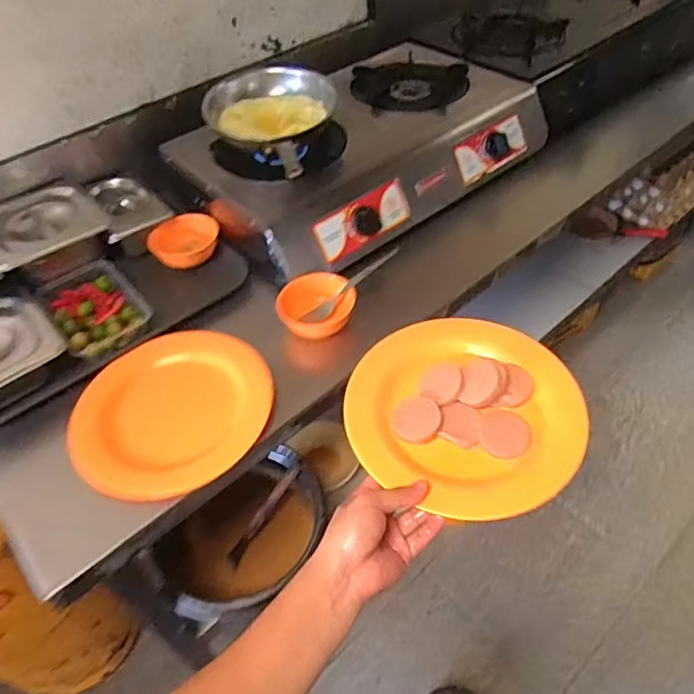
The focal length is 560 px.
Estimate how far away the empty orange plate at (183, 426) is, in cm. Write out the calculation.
Opposite edges: (68, 418), (269, 418)
Actual size ≈ 25.8 cm
Apparent size = 269 - 68 = 201 px
Distance from the camera = focal length × actual size / apparent size = 560 × 25.8 / 201 = 71.9 cm
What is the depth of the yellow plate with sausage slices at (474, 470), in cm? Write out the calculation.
Opposite edges: (343, 421), (590, 421)
Actual size ≈ 25.7 cm
Apparent size = 590 - 343 = 247 px
Distance from the camera = focal length × actual size / apparent size = 560 × 25.7 / 247 = 58.3 cm
